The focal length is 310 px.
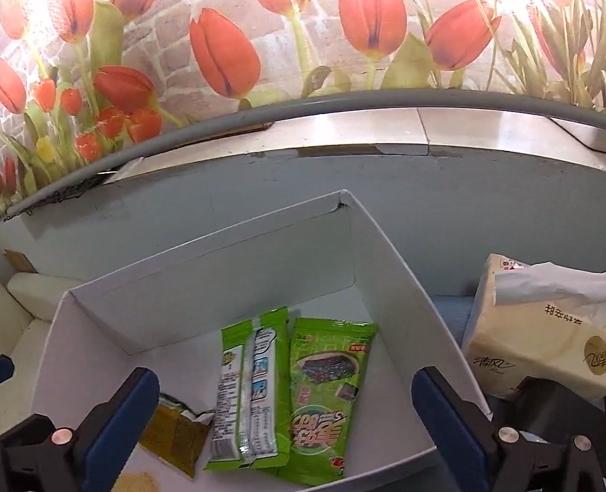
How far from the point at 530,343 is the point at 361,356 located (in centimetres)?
14.0

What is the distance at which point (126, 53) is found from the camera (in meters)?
0.245

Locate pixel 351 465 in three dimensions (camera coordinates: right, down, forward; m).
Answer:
(0.040, 0.165, 0.187)

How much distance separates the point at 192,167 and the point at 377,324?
0.964 feet

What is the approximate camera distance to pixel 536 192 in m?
0.267

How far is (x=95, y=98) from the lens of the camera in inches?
11.15

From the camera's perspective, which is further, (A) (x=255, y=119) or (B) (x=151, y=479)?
(A) (x=255, y=119)

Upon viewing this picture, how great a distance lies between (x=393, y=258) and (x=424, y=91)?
6.92 inches

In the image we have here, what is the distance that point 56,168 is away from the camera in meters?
0.355

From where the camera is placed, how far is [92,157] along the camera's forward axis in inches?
13.37

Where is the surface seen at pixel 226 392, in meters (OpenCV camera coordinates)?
(-0.064, 0.124, 0.233)

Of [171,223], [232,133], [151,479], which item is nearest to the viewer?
[151,479]

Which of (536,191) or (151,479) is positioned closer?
(151,479)

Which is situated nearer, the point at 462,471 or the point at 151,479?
the point at 462,471

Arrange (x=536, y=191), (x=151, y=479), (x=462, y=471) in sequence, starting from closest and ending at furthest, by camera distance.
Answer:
1. (x=462, y=471)
2. (x=151, y=479)
3. (x=536, y=191)

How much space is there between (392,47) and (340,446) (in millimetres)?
333

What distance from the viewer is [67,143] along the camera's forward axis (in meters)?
0.327

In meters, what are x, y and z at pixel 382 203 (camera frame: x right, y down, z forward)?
(0.091, -0.049, 0.339)

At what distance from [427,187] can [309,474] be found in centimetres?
29.6

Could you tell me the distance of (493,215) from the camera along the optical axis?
0.304 meters

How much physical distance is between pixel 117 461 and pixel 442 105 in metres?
0.335

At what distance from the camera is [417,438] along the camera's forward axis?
0.193 metres

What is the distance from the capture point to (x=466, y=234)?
0.331 m
